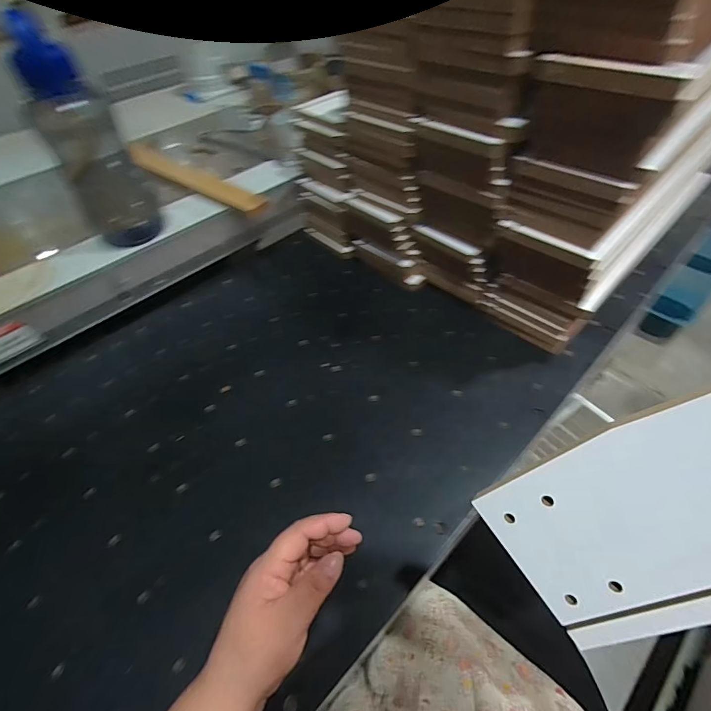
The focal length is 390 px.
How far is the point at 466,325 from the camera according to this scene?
0.60 m

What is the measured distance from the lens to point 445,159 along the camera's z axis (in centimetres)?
48.9

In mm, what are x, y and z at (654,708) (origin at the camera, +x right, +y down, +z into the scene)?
(681, 805, 874)

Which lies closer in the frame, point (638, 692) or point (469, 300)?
point (469, 300)

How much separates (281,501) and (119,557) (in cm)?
18.2

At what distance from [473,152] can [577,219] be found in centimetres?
14.1

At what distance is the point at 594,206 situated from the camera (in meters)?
0.41

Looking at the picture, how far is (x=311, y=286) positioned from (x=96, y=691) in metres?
0.57

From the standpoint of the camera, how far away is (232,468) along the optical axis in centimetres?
48.3

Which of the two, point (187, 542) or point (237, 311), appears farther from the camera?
point (237, 311)

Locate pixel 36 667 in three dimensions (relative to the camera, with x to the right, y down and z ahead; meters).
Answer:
(-0.298, 0.292, 0.362)

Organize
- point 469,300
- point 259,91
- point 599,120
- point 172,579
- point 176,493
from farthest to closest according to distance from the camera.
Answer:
point 259,91
point 469,300
point 176,493
point 172,579
point 599,120

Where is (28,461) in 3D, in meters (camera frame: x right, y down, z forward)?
(-0.441, 0.143, 0.528)

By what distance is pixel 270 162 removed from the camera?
2.525ft

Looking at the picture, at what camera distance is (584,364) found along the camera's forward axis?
54.9 centimetres

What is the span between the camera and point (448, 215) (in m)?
0.55

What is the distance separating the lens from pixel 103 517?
458 mm

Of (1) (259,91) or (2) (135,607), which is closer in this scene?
(2) (135,607)

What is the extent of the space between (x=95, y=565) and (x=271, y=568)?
283 millimetres

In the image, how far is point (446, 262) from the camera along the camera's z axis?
604 mm

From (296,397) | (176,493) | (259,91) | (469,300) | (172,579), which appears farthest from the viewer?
(259,91)

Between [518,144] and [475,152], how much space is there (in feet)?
0.16

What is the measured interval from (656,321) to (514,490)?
5.687ft
